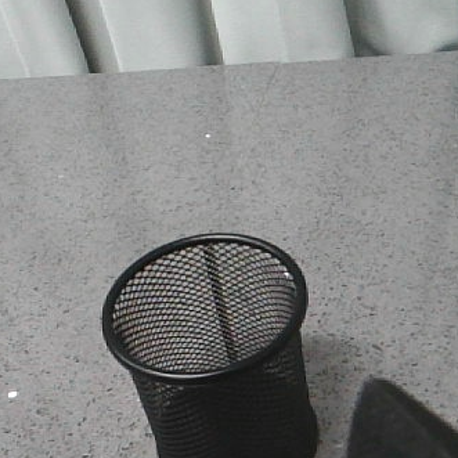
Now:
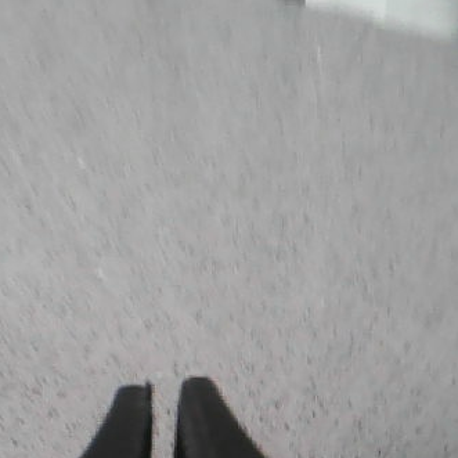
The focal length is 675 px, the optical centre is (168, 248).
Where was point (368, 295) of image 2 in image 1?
[319, 200]
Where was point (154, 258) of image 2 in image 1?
[134, 218]
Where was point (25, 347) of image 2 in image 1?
[27, 294]
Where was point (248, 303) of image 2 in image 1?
[221, 226]
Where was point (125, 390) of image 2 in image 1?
on the gripper
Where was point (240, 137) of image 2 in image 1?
[191, 140]
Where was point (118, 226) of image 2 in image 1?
[99, 207]
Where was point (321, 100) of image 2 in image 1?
[251, 110]
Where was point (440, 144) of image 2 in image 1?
[350, 113]
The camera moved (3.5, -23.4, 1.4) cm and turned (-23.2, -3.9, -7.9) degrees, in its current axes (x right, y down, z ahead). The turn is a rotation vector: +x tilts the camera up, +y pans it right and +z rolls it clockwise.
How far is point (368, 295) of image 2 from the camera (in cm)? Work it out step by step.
Same point in image 1: (319, 200)
Lens distortion: small
Without the rotation = (319, 200) rotated by (23.2, 3.9, 7.9) degrees = (416, -74)
Parallax in y = -74 - 295 = -369 px
Pixels from centre = -74 - 248 = -322 px
Depth = (focal length * move down - pixels from centre * move ahead) / parallax = (675 * (-23.4) - (-322) * 1.4) / (-369) = (-15795 - (-450.8)) / (-369) = -15344.2 / (-369) = 41.6 cm
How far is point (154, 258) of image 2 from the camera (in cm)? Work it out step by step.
Same point in image 1: (134, 218)
Lens distortion: small
Without the rotation = (134, 218) rotated by (23.2, 3.9, 7.9) degrees = (205, -78)
Parallax in y = -78 - 258 = -336 px
Pixels from centre = -78 - 248 = -326 px
Depth = (focal length * move down - pixels from centre * move ahead) / parallax = (675 * (-23.4) - (-326) * 1.4) / (-336) = (-15795 - (-456.4)) / (-336) = -15338.6 / (-336) = 45.7 cm
